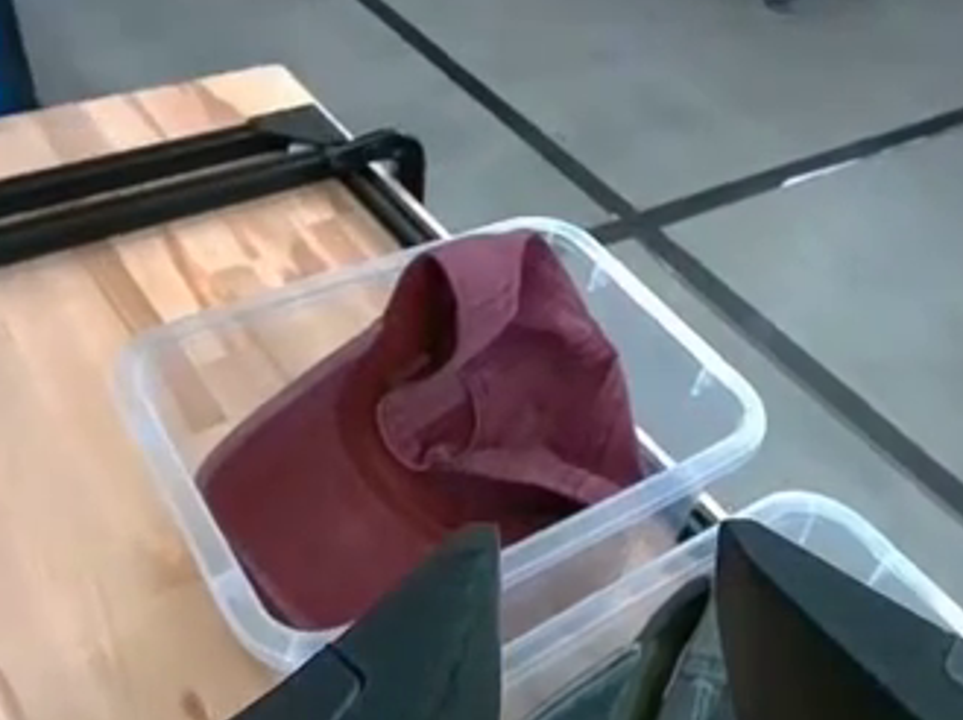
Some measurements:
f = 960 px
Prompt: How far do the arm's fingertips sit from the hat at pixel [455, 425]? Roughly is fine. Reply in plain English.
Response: Measured at the fingertips, my distance to the hat at pixel [455, 425] is 32 centimetres.

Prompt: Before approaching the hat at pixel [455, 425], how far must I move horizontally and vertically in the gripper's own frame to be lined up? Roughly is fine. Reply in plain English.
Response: The alignment correction needed for the hat at pixel [455, 425] in the tool frame is 5 centimetres left and 10 centimetres down.

